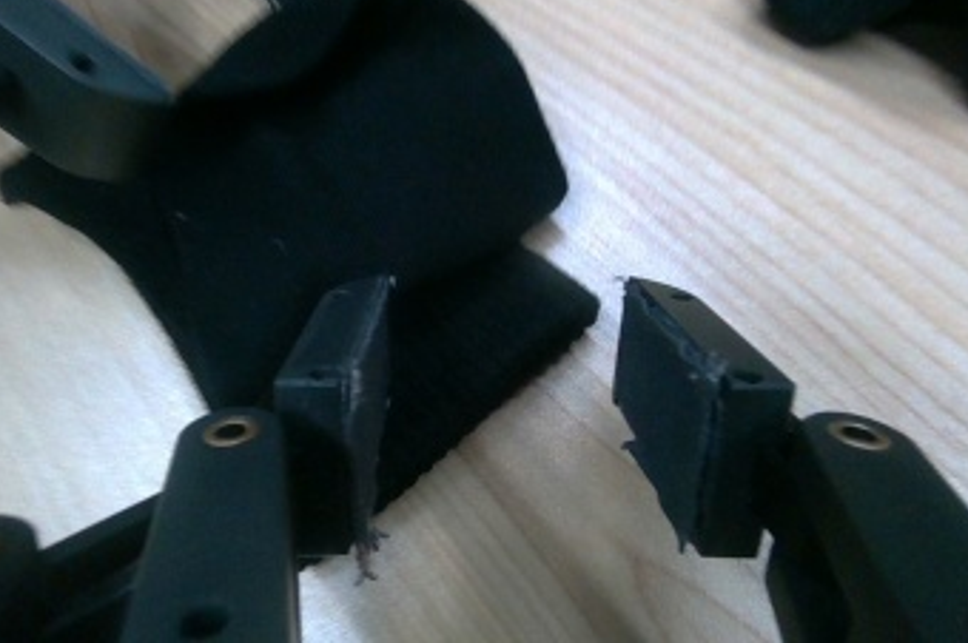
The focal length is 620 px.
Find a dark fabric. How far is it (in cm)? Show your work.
Pixel: (354, 163)
Edges: (179, 352), (514, 61)
Apparent size = √((514 - 179)² + (352 - 61)²) = 444 px
True size ≈ 8.9 cm
Depth = focal length × true size / apparent size = 620 × 8.9 / 444 = 12.4 cm
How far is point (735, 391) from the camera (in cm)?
6.6
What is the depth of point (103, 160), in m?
0.082
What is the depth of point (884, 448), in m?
0.062
